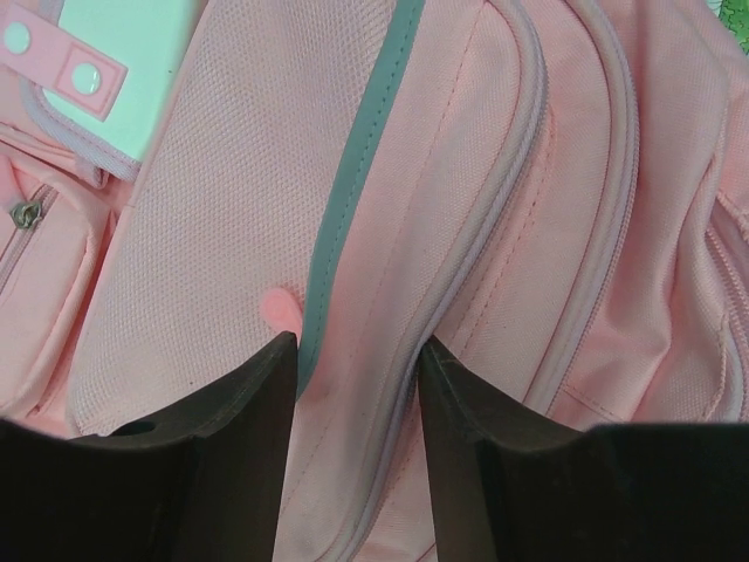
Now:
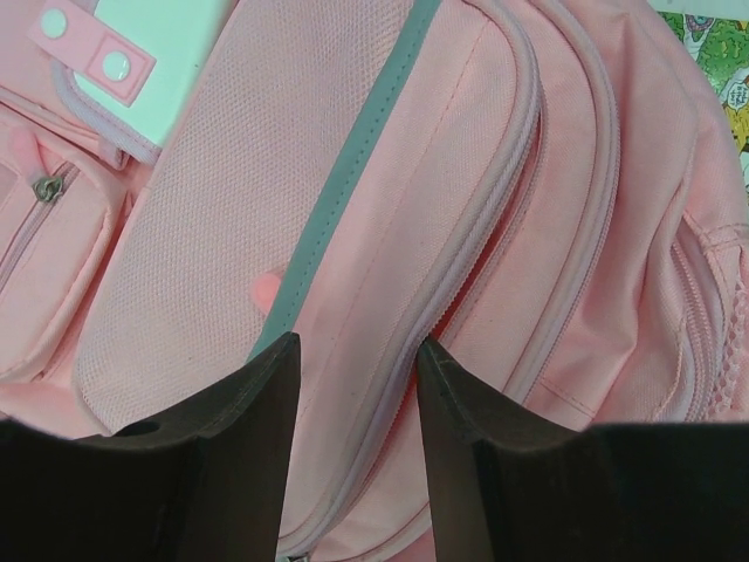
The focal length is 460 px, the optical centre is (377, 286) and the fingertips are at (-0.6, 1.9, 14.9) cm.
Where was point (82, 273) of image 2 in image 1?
[68, 301]
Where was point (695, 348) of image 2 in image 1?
[742, 348]
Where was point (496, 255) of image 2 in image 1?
[505, 255]
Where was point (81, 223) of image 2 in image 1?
[63, 248]
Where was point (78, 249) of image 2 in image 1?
[63, 276]
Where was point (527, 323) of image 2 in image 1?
[545, 327]
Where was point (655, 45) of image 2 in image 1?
[675, 4]
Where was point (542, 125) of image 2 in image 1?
[549, 108]
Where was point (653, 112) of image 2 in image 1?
[677, 77]
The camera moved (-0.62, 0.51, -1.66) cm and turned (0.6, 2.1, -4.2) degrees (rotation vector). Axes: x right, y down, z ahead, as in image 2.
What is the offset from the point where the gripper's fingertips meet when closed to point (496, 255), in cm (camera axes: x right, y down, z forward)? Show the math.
In image 1: (505, 255)
Lens distortion: small
Corrected for the turn = (505, 255) rotated by (-0.6, -2.1, 4.2) degrees = (489, 269)
Disparity in y = 269 - 255 = 14 px
Pixels from centre = 269 - 286 = -17 px
Depth = (focal length * move down - pixels from centre * move ahead) / disparity = (460 * 0.51 - (-17) * (-1.66)) / 14 = (234.6 - 28.22) / 14 = 206.38 / 14 = 14.7 cm
Right of the camera = (x - centre x) * depth / focal length = (496 - 377) * 14.7 / 460 = 3.8 cm
Down from the camera = (y - centre y) * depth / focal length = (255 - 286) * 14.7 / 460 = -1.0 cm
Offset = (right, down, depth) - fingertips = (3.8, -1.0, 14.7) - (-0.6, 1.9, 14.9) = (4.4, -2.9, -0.2) cm
Between the fingers? no
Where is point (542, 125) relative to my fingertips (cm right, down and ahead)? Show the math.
In image 1: (549, 108)
Lens distortion: small
Corrected for the turn = (549, 108) rotated by (-0.6, -2.1, 4.2) degrees = (542, 128)
Disparity in y = 128 - 125 = 3 px, too small to triangulate
Estimated depth ~ 15.1 cm
Right of the camera = (x - centre x) * depth / focal length = (542 - 377) * 15.1 / 460 = 5.4 cm
Down from the camera = (y - centre y) * depth / focal length = (125 - 286) * 15.1 / 460 = -5.3 cm
Offset = (right, down, depth) - fingertips = (5.4, -5.3, 15.1) - (-0.6, 1.9, 14.9) = (6.0, -7.2, 0.2) cm
Between the fingers? no
